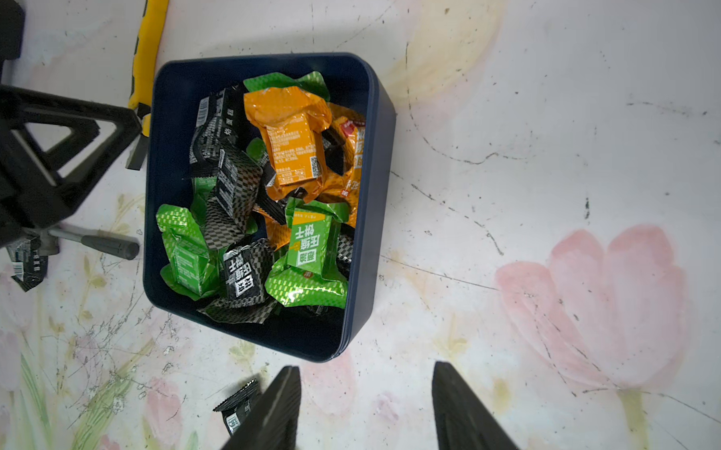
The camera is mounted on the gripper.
Q: Would the surface at (348,155) be more than 10 centimeters from the camera in this shot? Answer in JSON.
A: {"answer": true}
Q: Looking at this photo, is the surface at (398,346) or the surface at (156,389) farther from where the picture was taken? Answer in JSON.
A: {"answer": "surface at (156,389)"}
Q: What's the distance to the storage box at (376,224) from the camera position, in cm? Answer in JSON.
A: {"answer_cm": 19.8}
Q: Give the depth of the cookies at (269,199) relative to the camera. Measure in cm. Answer in JSON.
A: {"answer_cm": 21.8}
Q: The cookies at (269,199) from the surface at (156,389), distance, in cm? Answer in JSON.
A: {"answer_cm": 27.2}
Q: Compute the norm of the vector from the storage box at (376,224) to the surface at (398,346). Measure in cm. Answer in JSON.
A: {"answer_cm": 9.7}
